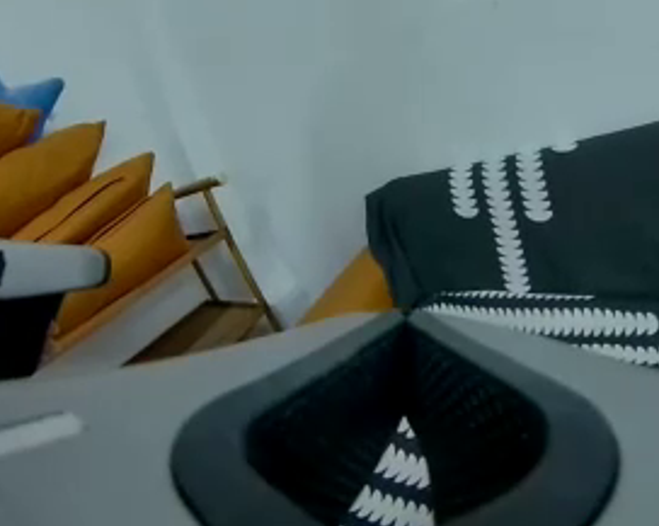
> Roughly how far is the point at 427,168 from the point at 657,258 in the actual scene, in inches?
17.7 in
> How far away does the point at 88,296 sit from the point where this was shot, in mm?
648 mm
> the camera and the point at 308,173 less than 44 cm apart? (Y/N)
N
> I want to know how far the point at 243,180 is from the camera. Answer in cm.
103.5 cm
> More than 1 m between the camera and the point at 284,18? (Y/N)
N
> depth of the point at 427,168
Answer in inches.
27.3 in
